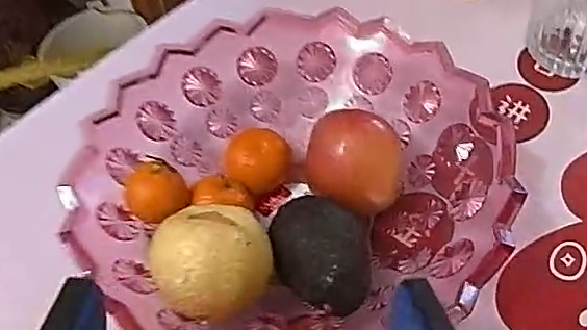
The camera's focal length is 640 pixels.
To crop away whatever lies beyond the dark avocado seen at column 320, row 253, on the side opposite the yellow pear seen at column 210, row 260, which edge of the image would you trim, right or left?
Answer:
right
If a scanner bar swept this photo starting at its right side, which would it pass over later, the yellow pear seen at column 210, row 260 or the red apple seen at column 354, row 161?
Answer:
the yellow pear
